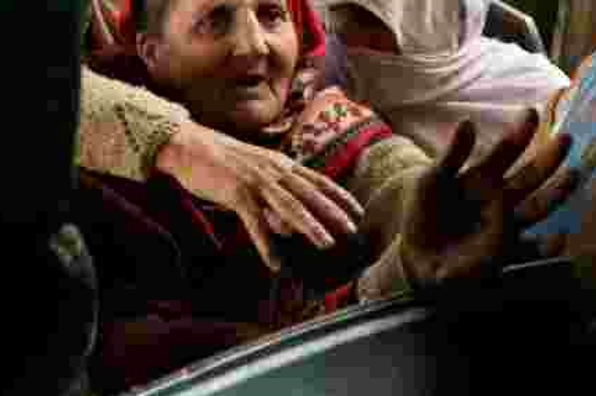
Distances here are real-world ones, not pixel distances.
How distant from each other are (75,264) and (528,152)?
94cm

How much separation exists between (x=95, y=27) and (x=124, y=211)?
39 centimetres

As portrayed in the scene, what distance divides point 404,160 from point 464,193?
0.52 meters

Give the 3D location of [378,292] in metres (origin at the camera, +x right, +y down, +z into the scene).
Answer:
(0.08, 0.10, 1.37)

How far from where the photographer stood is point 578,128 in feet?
4.76

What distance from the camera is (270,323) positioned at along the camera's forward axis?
1.64m

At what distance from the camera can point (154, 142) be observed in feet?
5.29

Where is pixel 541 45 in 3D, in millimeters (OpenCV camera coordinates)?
(512, -322, 2769)

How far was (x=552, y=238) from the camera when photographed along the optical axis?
130 cm

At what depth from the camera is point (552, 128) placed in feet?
5.07

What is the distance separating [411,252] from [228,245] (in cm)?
50

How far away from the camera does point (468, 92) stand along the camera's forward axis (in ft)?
6.84

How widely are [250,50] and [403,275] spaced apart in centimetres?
51

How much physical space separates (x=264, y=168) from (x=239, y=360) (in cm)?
65

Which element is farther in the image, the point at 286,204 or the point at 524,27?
the point at 524,27

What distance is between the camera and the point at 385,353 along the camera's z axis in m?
0.97

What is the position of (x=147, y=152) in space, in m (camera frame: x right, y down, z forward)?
(-0.18, -0.06, 1.61)

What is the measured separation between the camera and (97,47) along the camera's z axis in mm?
1881

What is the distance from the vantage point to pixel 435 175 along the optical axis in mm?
1171
